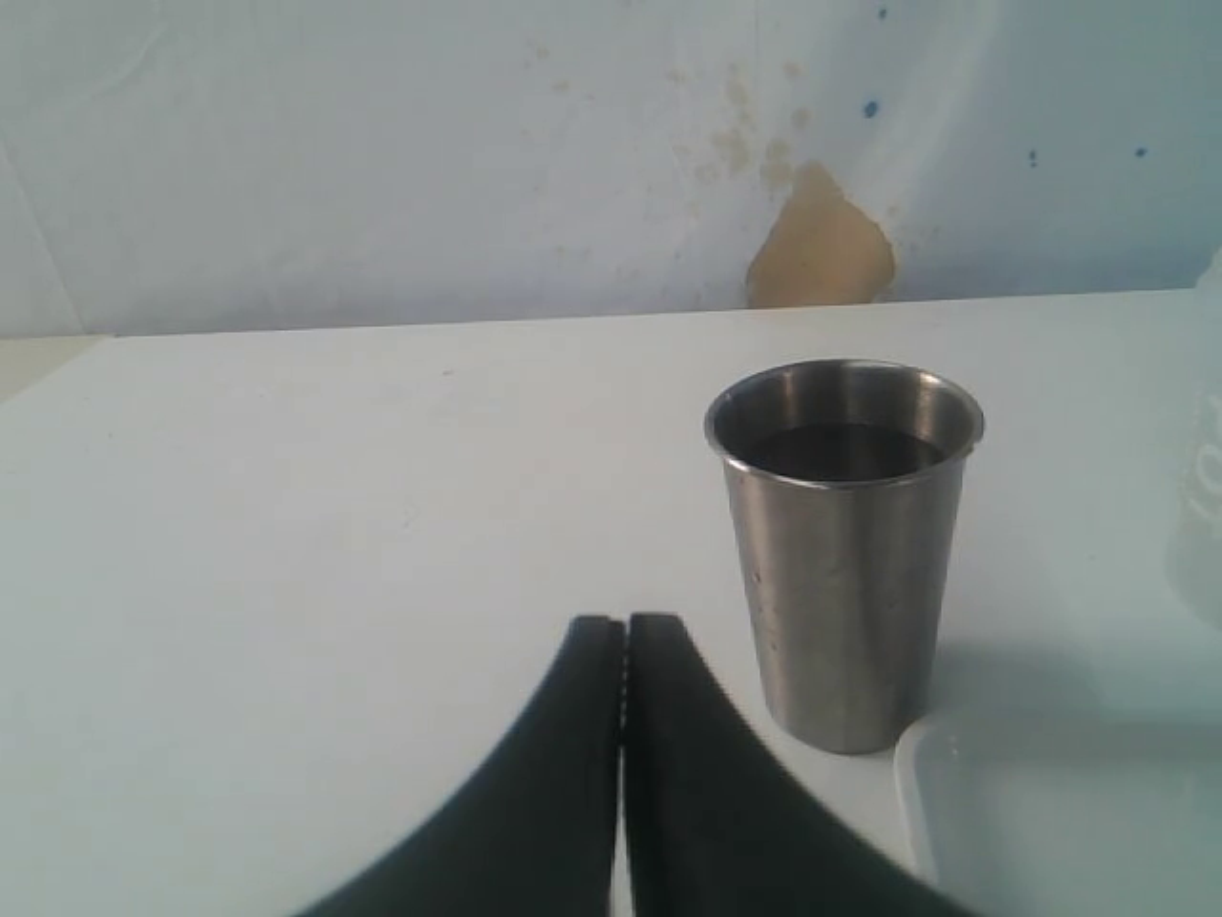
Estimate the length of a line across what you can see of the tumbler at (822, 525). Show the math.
Actual span ~ 13.9 cm
Edges: (780, 722), (858, 361)
Apparent span = sqrt((858 - 780)**2 + (722 - 361)**2) = 369 px
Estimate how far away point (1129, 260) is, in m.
0.715
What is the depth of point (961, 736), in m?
0.335
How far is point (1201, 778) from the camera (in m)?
0.320
